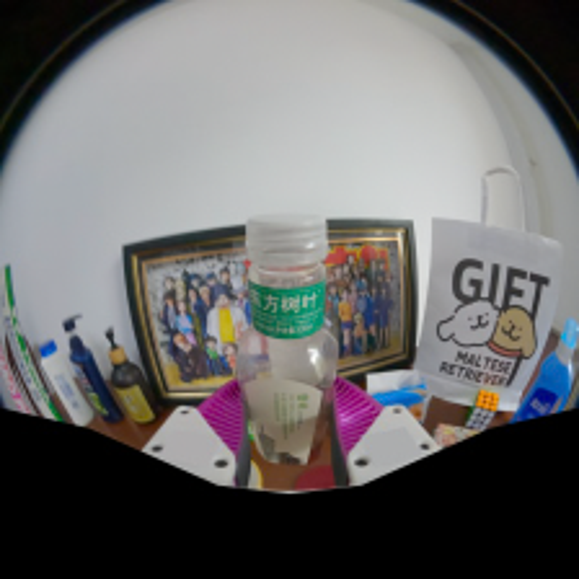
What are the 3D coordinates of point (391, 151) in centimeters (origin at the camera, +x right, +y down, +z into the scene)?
(25.2, -34.2, 44.5)

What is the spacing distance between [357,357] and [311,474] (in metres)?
0.269

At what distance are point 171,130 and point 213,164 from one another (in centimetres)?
14.6

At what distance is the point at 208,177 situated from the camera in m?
0.391

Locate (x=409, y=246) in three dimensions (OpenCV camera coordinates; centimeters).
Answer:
(25.9, -9.0, 44.0)

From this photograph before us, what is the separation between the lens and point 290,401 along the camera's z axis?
97 millimetres

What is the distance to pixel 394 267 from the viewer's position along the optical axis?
0.456 m

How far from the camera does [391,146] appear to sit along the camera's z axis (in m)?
0.442

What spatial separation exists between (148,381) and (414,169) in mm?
806

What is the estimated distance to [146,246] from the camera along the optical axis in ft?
1.132

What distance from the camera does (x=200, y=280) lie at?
392mm

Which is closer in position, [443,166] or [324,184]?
[324,184]

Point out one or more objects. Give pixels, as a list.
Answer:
- clear plastic water bottle (288, 324)

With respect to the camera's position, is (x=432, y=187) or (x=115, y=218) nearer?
(x=115, y=218)

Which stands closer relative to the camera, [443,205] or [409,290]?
[409,290]

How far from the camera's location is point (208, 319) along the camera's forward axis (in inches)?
15.59

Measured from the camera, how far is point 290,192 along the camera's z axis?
42.9 cm

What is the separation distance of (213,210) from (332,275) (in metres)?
0.266
